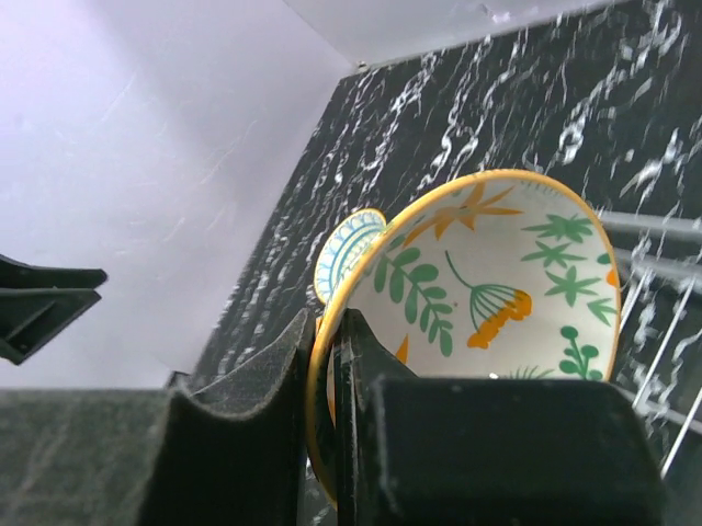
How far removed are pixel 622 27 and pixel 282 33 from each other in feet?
1.935

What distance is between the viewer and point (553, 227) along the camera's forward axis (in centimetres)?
15.9

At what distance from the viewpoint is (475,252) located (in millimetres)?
173

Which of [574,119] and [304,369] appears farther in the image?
[574,119]

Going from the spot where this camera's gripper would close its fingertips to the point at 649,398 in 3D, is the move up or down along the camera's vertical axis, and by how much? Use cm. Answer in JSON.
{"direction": "down", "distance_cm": 7.4}

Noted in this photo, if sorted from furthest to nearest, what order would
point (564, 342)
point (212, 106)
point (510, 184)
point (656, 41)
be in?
point (212, 106), point (656, 41), point (564, 342), point (510, 184)

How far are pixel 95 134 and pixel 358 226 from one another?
0.495 meters

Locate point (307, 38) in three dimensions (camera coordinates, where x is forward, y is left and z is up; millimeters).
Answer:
(842, 87, 448)

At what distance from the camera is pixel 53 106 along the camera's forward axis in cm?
66.4

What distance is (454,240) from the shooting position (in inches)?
6.67

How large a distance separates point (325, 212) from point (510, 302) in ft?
1.824

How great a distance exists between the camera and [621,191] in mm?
369

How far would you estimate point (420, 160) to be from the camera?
0.588 metres

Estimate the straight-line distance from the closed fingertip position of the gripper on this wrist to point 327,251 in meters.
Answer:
0.401

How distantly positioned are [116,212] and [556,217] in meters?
0.771

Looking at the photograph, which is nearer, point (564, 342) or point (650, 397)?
point (564, 342)

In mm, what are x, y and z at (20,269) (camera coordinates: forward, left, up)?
(453, 352, -2)

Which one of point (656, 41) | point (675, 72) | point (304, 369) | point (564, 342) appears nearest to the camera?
point (304, 369)

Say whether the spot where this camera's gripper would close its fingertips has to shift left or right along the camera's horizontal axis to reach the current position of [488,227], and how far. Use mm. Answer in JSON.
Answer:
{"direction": "right", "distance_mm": 60}

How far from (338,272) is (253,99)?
1.510 feet

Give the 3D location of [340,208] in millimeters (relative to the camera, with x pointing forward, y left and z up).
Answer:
(685, 18, 92)

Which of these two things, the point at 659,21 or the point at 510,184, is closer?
the point at 510,184

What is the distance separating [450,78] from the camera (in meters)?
0.618

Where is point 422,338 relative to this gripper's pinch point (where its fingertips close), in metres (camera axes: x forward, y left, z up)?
(0.032, -0.038, -0.013)

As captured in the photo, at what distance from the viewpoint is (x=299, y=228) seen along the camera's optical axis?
75.6 cm

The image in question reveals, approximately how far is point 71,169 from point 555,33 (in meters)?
0.735

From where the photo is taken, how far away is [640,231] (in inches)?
13.56
